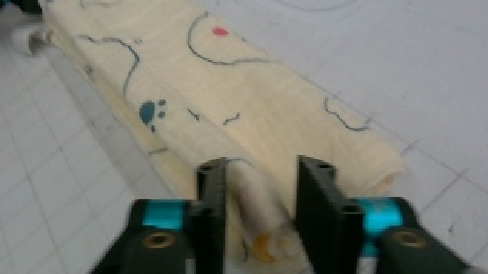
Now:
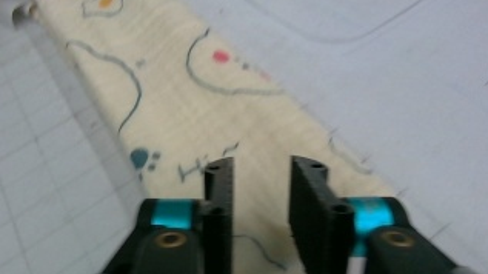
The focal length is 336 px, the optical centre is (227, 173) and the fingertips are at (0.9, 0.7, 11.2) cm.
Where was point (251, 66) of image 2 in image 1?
[249, 40]
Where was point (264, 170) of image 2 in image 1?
[262, 137]
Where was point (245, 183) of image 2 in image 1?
[246, 152]
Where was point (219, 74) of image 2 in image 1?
[219, 47]
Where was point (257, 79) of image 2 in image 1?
[256, 49]
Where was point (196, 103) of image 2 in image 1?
[197, 77]
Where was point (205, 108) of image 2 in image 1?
[206, 81]
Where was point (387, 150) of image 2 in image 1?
[392, 105]
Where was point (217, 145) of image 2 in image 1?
[219, 117]
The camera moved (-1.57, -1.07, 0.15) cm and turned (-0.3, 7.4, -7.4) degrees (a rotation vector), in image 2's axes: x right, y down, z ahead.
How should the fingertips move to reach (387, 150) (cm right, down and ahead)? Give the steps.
In image 1: (392, 105)
Lens distortion: small
Without the rotation = (392, 105) rotated by (0.3, -7.4, 7.4) degrees = (348, 125)
Disparity in x = 348 - 387 = -39 px
Pixels from centre = 348 - 227 = 121 px
Depth = (focal length * move right - pixels from centre * move ahead) / disparity = (336 * (-1.57) - 121 * 0.15) / (-39) = (-527.52 - 18.15) / (-39) = -545.67 / (-39) = 14.0 cm
Right of the camera = (x - centre x) * depth / focal length = (387 - 227) * 14.0 / 336 = 6.7 cm
Down from the camera = (y - centre y) * depth / focal length = (150 - 173) * 14.0 / 336 = -1.0 cm
Offset = (right, down, depth) - fingertips = (6.7, -1.0, 14.0) - (0.9, 0.7, 11.2) = (5.8, -1.7, 2.8) cm
Would closing now pinch that exact spot? no
